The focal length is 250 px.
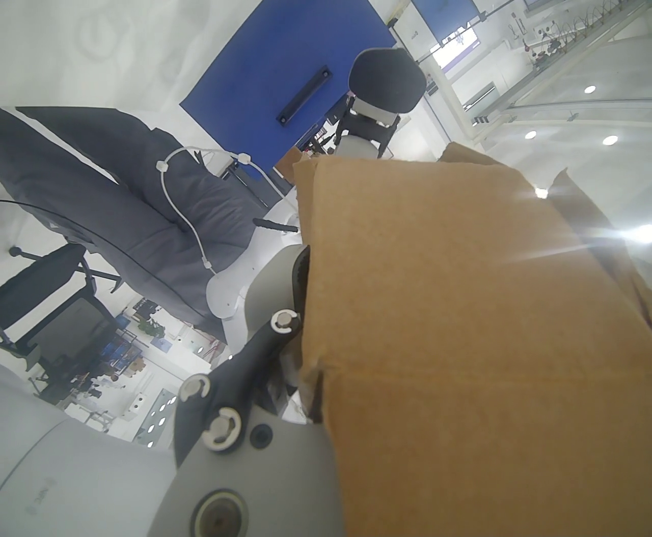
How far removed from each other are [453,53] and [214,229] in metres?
6.482

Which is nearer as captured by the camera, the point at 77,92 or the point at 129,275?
the point at 77,92

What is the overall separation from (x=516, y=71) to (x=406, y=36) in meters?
2.493

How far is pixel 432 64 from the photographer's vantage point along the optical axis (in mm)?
4627

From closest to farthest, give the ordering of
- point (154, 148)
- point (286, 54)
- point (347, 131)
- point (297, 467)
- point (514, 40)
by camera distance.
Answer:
point (297, 467) → point (347, 131) → point (286, 54) → point (154, 148) → point (514, 40)

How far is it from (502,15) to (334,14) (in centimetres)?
656.0

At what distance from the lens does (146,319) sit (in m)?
5.056

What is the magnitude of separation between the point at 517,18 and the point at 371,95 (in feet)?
22.847

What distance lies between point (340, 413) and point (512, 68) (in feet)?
24.451

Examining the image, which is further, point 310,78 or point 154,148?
point 154,148

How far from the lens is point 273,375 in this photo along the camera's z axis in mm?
78

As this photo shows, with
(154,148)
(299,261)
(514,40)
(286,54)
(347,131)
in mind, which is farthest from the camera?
(514,40)

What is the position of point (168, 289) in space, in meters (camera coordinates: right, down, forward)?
(-0.385, 0.055, 0.627)

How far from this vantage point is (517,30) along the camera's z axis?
4109 mm

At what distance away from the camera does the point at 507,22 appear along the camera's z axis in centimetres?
407.4

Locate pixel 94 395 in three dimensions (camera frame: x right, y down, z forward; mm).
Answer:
(-4268, 2451, 4404)

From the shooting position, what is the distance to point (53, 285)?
972mm

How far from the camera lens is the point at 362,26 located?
42.4cm

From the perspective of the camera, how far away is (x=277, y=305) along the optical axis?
0.102m

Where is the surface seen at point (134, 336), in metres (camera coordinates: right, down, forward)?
(-3.752, 1.406, 4.891)

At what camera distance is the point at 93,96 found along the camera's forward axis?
0.262m

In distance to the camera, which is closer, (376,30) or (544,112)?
(376,30)

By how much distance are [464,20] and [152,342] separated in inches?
309.15
